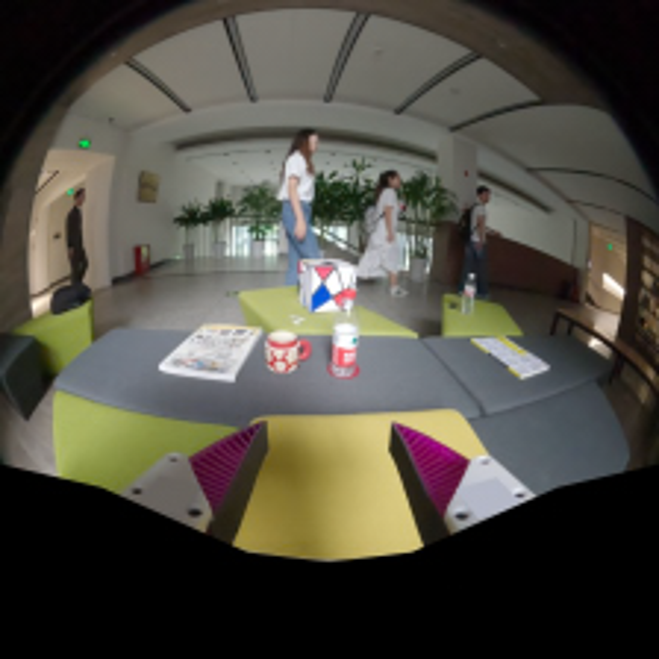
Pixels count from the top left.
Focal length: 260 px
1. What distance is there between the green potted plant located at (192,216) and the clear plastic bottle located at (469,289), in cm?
631.4 centimetres
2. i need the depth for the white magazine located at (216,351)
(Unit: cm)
72.7 centimetres
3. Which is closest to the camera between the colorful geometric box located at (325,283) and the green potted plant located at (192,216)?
the colorful geometric box
